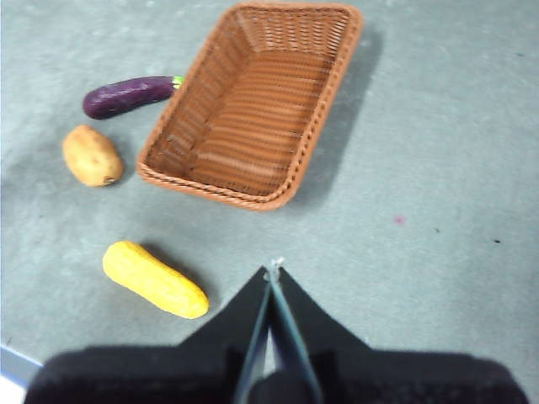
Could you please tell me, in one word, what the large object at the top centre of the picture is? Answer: Basket
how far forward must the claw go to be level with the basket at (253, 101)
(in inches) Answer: About 15.8in.
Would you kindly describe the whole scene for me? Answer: A brown basket lies empty on a grey surface, with a purple eggplant, a tan potato-like item and a long yellow vegetable to its left and below it. Dark gripper fingers reach in from the bottom edge of the photo.
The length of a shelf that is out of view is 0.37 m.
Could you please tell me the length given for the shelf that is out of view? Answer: It is 0.37 m.
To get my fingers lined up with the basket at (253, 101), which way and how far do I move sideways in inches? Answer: Estimate: 1.1in left.
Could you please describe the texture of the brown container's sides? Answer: The sides have a woven, wicker-like texture.
